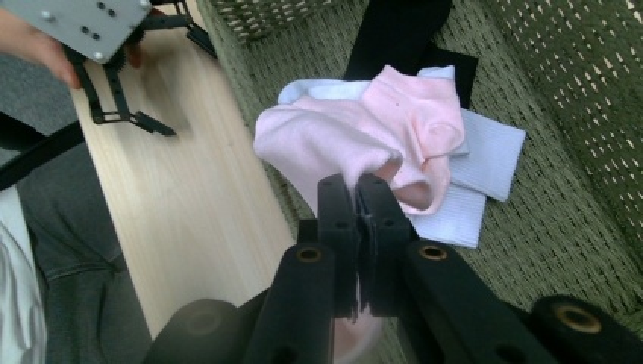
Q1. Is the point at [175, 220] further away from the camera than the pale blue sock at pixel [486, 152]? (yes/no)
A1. yes

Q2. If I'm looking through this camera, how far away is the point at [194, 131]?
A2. 35.1 cm

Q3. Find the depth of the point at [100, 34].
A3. 25.0 cm

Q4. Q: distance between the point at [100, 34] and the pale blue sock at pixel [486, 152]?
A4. 33.1 cm

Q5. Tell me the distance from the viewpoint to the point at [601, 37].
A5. 23.6 cm

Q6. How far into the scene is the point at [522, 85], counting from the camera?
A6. 31.0 cm

